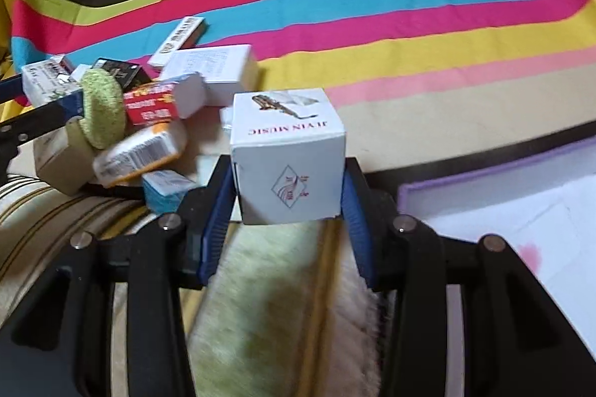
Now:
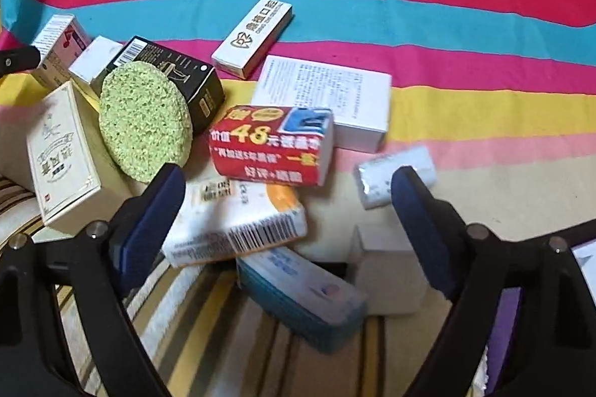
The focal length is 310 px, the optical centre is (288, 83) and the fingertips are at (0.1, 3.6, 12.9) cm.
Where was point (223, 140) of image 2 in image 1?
[129, 97]
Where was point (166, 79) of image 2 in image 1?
[107, 75]
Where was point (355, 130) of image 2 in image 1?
[217, 84]
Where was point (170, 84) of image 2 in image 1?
[109, 77]
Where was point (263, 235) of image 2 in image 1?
[149, 154]
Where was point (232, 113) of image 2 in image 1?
[141, 86]
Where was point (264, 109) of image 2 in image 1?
[160, 81]
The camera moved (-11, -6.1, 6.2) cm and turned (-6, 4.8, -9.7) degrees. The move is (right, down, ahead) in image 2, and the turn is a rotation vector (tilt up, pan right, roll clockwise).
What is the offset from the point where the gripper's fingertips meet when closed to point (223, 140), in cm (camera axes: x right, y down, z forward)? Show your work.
In image 1: (129, 97)
Lens distortion: too large to triangulate
Estimated depth ≈ 14.5 cm
Right of the camera ≈ -3.2 cm
Down from the camera ≈ 2.8 cm
From the fingertips = (right, down, depth) - fingertips = (-3.2, 2.8, 14.5) - (0.1, 3.6, 12.9) = (-3.3, -0.8, 1.6) cm
Between the fingers? no
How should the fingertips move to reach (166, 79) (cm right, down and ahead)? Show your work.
In image 1: (107, 75)
Lens distortion: too large to triangulate
Estimated depth ≈ 17.0 cm
Right of the camera ≈ -7.1 cm
Down from the camera ≈ -0.2 cm
From the fingertips = (right, down, depth) - fingertips = (-7.1, -0.2, 17.0) - (0.1, 3.6, 12.9) = (-7.2, -3.8, 4.1) cm
Between the fingers? no
